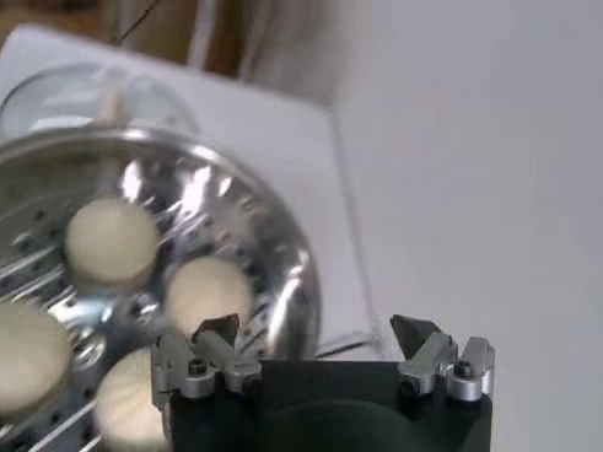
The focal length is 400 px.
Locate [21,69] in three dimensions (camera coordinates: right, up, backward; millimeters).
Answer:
(-445, 248, -629)

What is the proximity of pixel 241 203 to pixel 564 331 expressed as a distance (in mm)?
319

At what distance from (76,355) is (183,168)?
19.4 cm

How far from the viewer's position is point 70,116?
2.018 feet

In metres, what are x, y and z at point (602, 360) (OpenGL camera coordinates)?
(0.244, -0.109, -0.325)

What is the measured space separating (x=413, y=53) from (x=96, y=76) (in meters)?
0.514

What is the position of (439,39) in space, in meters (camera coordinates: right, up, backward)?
(0.200, 0.270, -0.584)

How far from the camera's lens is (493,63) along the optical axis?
483mm

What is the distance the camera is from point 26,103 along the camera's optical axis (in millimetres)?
593

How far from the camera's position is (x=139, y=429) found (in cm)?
26.2

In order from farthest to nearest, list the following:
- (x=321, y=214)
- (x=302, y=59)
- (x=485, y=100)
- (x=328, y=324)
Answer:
(x=302, y=59)
(x=321, y=214)
(x=328, y=324)
(x=485, y=100)

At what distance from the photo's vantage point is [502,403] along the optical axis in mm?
399

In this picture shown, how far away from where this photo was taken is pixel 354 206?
73.8 centimetres

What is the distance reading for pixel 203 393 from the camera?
0.460 ft

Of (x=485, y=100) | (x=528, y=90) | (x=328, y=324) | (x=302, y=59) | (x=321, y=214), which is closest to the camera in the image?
(x=528, y=90)

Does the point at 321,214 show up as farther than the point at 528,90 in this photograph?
Yes

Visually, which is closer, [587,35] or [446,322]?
[587,35]

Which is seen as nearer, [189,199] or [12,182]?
[12,182]

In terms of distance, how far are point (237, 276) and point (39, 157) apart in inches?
7.66

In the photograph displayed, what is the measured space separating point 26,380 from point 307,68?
3.263 feet

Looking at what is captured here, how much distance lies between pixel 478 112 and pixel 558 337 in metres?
0.274

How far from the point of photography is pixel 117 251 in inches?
13.36

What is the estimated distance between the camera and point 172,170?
0.409 metres
